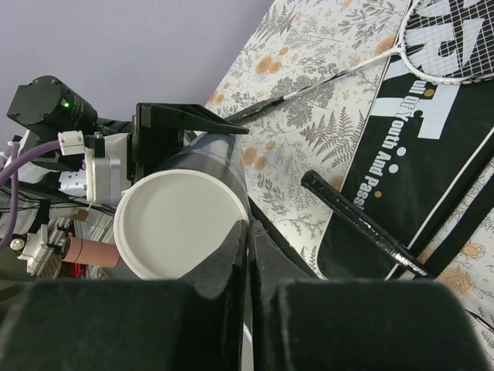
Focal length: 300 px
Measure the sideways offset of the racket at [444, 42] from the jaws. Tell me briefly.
It's 26.4 centimeters right.
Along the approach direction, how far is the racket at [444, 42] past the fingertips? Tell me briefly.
About 32.5 centimeters.
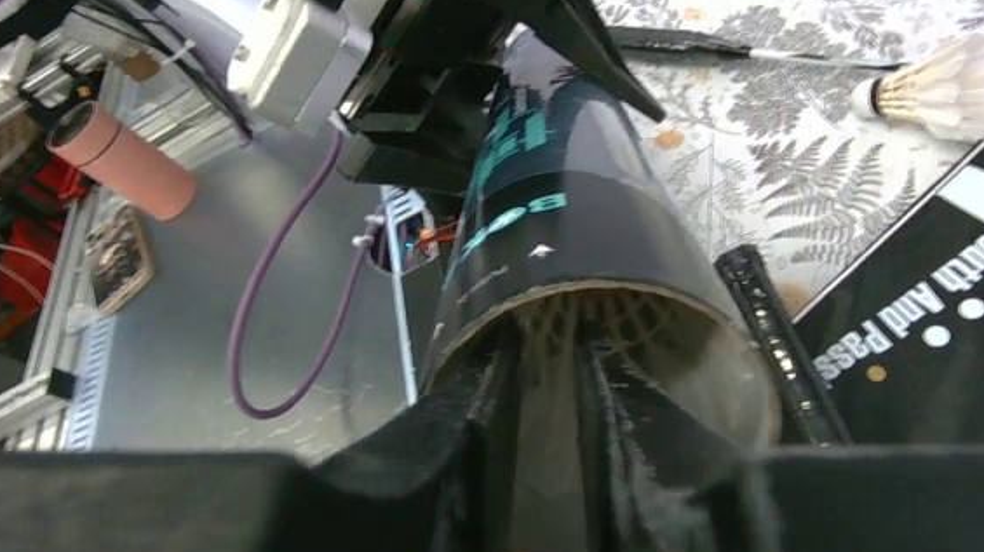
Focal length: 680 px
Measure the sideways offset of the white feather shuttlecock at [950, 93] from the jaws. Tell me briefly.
It's 23.5 centimeters right.
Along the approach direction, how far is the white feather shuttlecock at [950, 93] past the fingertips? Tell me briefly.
About 24.1 centimeters.
